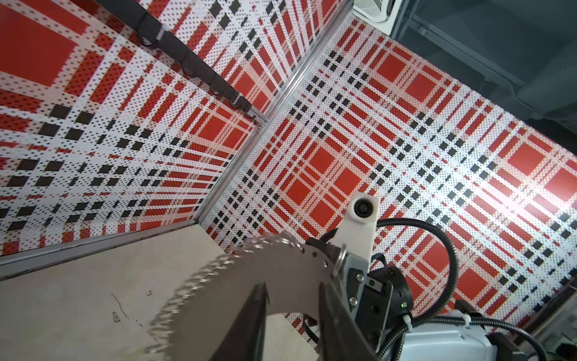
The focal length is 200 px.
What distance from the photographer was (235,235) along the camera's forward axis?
816 mm

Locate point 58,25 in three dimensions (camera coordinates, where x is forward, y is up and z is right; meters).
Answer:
(0.251, 0.177, -0.290)

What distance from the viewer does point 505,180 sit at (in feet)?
2.022

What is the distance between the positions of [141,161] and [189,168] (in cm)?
15.5

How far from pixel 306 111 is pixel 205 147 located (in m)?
0.376

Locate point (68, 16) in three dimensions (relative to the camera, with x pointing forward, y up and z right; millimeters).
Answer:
(252, 188, -279)

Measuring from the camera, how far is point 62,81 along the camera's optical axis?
0.288m

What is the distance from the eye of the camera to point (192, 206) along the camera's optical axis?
77.0cm

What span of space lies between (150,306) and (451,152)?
0.907m

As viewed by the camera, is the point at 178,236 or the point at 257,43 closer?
the point at 257,43

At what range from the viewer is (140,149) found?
462 millimetres

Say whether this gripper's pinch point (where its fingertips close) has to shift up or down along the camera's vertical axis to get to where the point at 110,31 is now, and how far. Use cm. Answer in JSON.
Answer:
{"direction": "up", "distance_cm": 24.7}

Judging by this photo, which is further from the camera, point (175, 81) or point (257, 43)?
point (257, 43)

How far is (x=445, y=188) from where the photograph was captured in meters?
0.652

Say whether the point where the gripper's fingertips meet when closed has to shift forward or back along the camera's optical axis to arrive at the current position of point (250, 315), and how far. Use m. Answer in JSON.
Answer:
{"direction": "back", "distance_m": 0.021}

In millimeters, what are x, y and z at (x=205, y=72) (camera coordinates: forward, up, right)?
(399, 195, -173)

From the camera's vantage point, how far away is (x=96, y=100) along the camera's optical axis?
33.5 cm

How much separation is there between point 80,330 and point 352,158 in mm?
746

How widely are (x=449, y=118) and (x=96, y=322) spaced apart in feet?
3.262

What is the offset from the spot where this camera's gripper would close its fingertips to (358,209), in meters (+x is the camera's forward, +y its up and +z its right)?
(0.150, 0.016, 0.079)

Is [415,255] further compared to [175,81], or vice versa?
[415,255]

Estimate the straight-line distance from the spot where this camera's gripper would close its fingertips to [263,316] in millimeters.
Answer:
16

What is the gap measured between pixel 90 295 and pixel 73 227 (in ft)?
0.547

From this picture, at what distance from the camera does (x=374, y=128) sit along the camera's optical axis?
702mm

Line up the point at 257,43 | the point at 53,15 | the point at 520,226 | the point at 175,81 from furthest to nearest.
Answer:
the point at 520,226, the point at 257,43, the point at 175,81, the point at 53,15

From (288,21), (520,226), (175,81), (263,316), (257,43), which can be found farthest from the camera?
(520,226)

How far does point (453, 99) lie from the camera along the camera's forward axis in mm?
648
